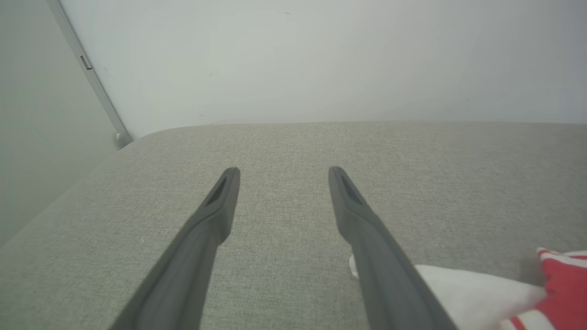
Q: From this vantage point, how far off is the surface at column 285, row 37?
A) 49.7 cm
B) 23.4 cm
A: A
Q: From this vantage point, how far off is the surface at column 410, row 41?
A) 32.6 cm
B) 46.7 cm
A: B
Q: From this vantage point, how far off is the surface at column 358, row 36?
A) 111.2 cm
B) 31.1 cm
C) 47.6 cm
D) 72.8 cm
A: C
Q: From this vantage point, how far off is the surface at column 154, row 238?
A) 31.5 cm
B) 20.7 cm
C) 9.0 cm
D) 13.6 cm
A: B
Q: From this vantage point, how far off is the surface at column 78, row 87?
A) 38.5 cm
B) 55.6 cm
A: B
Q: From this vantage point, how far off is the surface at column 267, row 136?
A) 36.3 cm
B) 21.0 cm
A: A
